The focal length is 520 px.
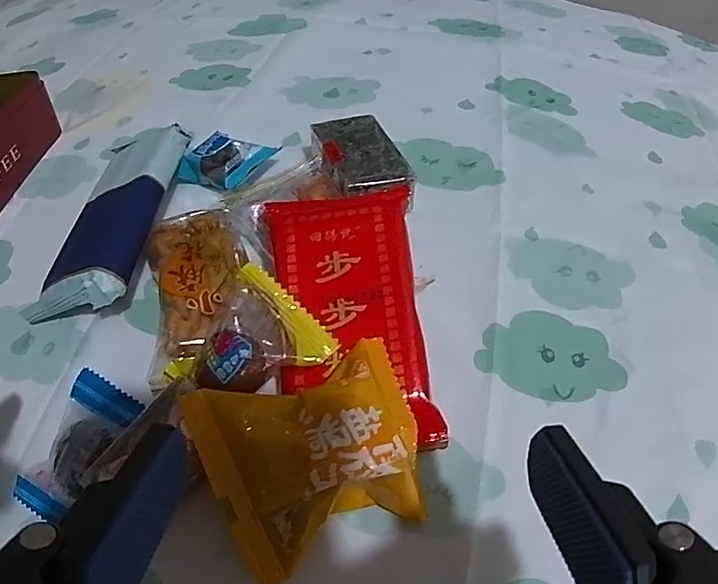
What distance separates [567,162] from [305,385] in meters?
0.218

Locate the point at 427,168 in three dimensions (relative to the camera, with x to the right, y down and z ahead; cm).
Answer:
(3.8, -6.9, 28.2)

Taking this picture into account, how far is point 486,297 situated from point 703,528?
5.48 inches

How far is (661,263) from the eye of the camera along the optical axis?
0.788 ft

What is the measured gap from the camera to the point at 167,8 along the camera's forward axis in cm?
45.7

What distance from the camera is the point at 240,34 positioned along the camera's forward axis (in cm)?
40.4

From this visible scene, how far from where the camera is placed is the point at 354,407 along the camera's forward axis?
15.5 centimetres

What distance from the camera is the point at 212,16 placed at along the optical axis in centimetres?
43.4

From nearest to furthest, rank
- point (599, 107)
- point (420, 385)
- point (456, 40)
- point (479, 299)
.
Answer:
1. point (420, 385)
2. point (479, 299)
3. point (599, 107)
4. point (456, 40)

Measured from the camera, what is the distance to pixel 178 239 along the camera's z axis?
8.78 inches

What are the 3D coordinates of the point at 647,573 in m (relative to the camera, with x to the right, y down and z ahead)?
(0.045, 0.044, 0.063)

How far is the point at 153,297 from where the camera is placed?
22.7 cm

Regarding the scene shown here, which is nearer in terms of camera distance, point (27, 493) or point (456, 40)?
point (27, 493)

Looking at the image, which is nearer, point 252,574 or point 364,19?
point 252,574

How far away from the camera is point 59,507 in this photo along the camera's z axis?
15.2 centimetres

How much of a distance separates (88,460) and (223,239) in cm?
11.2

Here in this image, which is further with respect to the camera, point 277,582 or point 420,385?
point 420,385

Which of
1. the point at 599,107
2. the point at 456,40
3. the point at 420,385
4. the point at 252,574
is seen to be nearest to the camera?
the point at 252,574

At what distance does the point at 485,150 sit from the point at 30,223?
0.273 m

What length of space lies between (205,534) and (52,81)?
1.325 ft

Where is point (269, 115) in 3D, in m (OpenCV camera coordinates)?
(-0.057, -0.113, 0.316)

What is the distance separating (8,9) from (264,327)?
0.740 m

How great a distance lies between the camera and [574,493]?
0.285 ft
